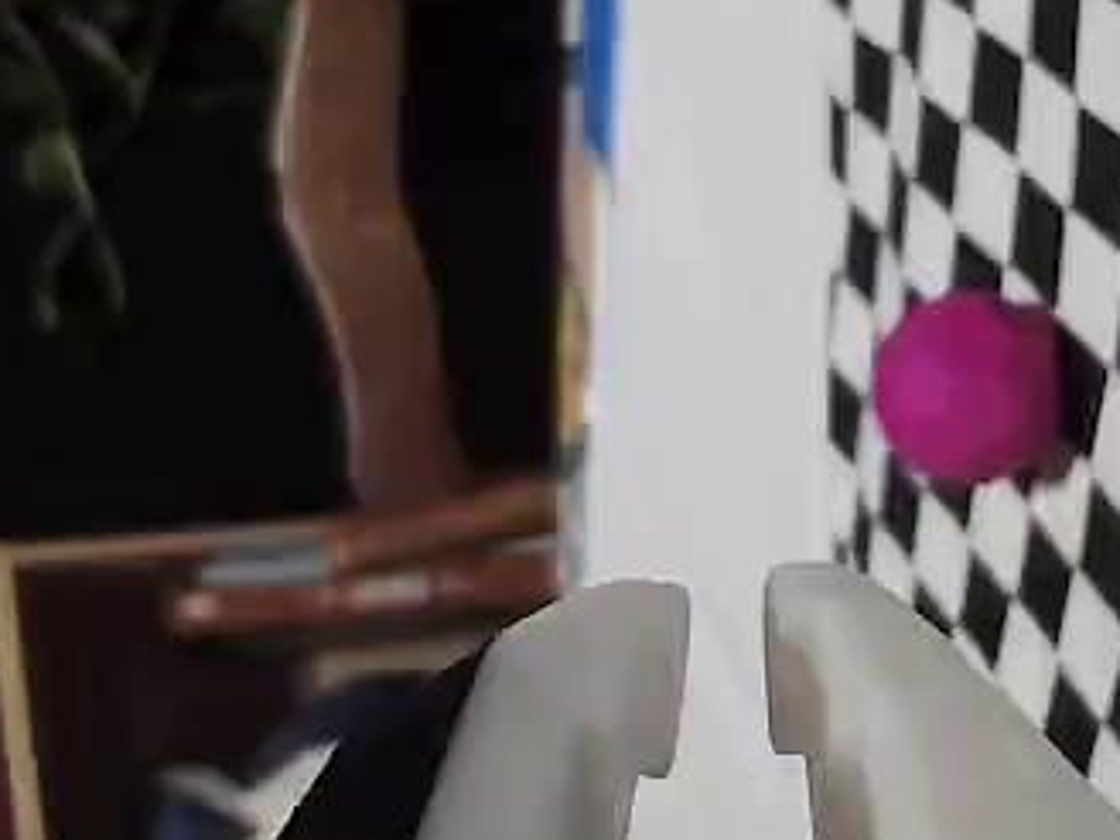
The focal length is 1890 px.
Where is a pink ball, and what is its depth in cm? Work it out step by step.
Location: (971, 356)
Endpoints: (963, 291), (970, 482)
Span in the image = √((970 - 963)² + (482 - 291)²) = 191 px
Real span ≈ 3.2 cm
Distance from the camera = focal length · real span / span in the image = 1890 · 3.2 / 191 = 31.7 cm
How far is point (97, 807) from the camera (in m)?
1.46
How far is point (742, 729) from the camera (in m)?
0.53
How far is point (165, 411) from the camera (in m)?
1.19
